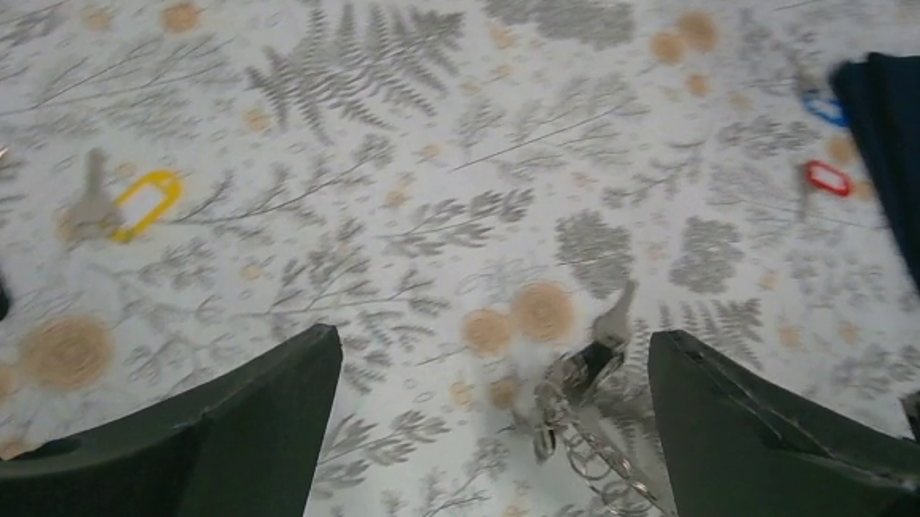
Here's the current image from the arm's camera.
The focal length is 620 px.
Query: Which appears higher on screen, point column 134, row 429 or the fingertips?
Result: the fingertips
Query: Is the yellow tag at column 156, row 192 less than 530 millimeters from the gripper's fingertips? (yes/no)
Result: yes
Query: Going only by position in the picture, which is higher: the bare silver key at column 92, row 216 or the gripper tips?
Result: the bare silver key at column 92, row 216
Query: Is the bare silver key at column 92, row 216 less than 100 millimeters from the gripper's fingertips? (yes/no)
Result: no
